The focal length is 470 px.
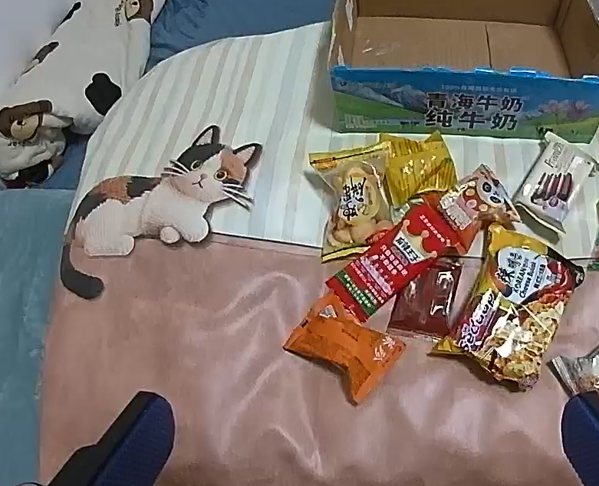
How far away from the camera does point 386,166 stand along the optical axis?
0.504 m

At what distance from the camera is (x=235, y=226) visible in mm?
528

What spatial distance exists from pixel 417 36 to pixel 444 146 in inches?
8.69

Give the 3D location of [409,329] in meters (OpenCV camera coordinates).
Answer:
(0.104, 0.082, 0.440)

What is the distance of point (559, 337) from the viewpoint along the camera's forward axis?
40.3cm

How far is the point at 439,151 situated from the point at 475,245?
11.3 cm

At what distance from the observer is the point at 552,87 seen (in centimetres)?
42.4

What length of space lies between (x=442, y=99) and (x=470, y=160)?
82mm

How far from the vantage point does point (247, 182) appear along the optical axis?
550mm

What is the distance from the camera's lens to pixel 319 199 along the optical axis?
525 mm

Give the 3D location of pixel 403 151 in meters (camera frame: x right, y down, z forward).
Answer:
(0.111, -0.101, 0.508)

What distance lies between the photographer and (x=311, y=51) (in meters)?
0.631

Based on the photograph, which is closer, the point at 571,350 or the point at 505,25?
the point at 571,350

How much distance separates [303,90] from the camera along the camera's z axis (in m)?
0.598

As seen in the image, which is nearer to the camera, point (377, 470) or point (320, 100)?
point (377, 470)

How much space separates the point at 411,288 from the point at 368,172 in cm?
13.4

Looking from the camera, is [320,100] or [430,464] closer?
[430,464]
